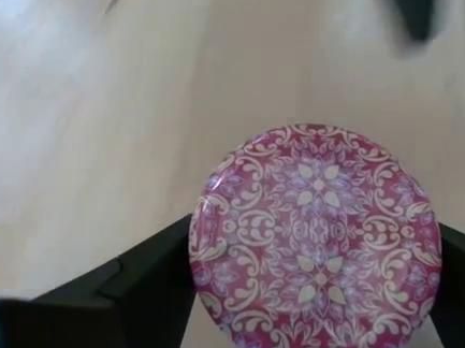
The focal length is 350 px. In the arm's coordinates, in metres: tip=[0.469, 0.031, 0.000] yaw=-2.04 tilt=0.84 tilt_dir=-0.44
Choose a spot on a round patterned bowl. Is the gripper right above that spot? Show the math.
Round patterned bowl: at (315, 233)
Spot straight below the gripper: (310, 229)
Offset right in the picture ≈ -0.001 m
Offset up in the picture ≈ -0.009 m
Picture right, in the arm's axes = (cos(yaw), sin(yaw)) = (cos(-2.04), sin(-2.04)) = (-0.452, -0.892)
Picture up, in the arm's axes = (-sin(yaw), cos(yaw)) = (0.892, -0.452)
Move = offset right * picture right + offset up * picture up = -0.001 * (-0.452, -0.892) + (-0.009) * (0.892, -0.452) = (-0.008, 0.005) m
Target = tip + move = (0.469, 0.031) + (-0.008, 0.005) = (0.461, 0.036) m
Distance to move = sqrt((-0.008)^2 + 0.005^2) = 0.009 m
Lined up (within 0.02 m)? 0.009 < 0.02, so yes
